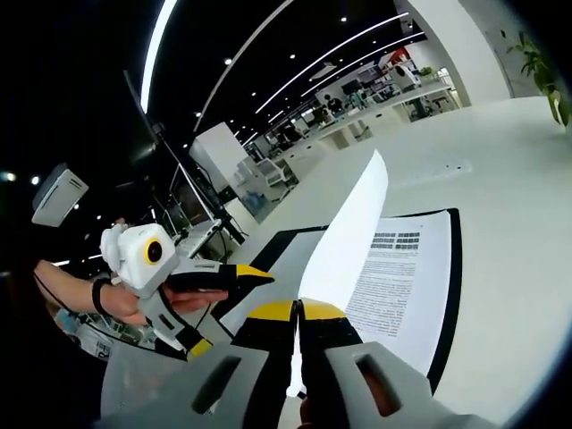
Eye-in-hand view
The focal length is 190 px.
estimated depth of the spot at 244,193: 434 centimeters
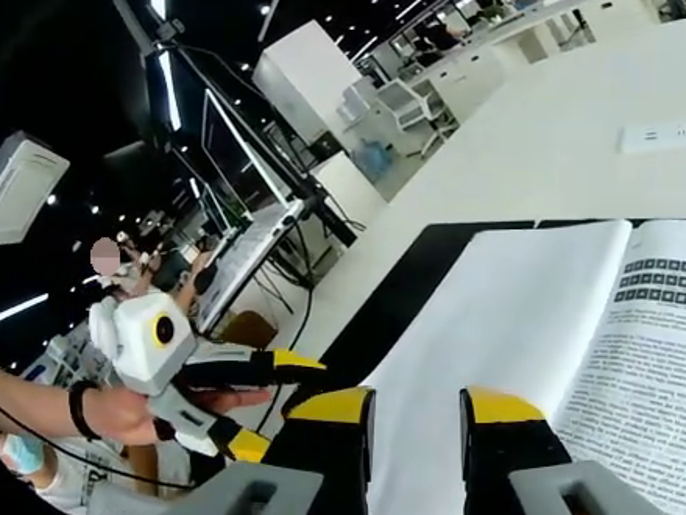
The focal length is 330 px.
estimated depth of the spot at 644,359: 11 centimeters
